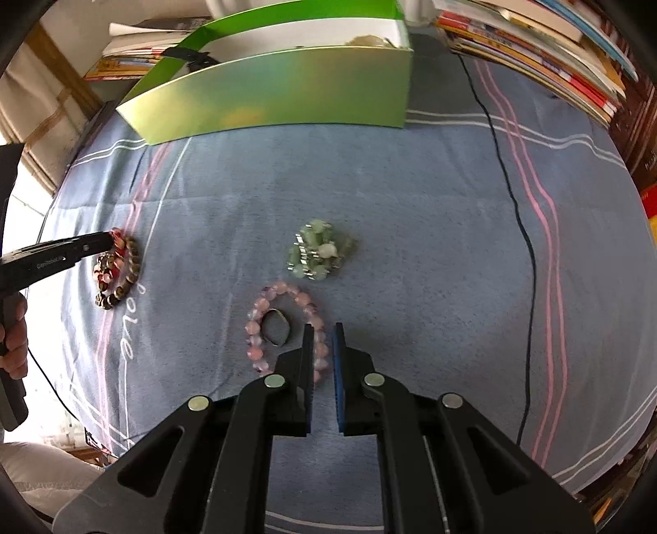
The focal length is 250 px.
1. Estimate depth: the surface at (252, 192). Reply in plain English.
The surface at (252, 192) appears at a camera distance of 17 cm.
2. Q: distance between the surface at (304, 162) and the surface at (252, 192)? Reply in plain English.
Between the surface at (304, 162) and the surface at (252, 192), the distance is 4 cm.
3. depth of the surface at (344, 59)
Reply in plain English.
The range from the camera to the surface at (344, 59) is 12 cm.
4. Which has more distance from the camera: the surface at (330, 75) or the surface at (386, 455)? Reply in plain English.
Comparing the surface at (386, 455) with the surface at (330, 75), the object at greater depth is the surface at (330, 75).
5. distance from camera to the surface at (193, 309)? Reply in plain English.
The depth of the surface at (193, 309) is 15 cm.
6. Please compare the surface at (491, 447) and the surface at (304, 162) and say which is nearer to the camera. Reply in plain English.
Looking at the surface at (491, 447) and the surface at (304, 162), the camera sits closer to the surface at (491, 447).
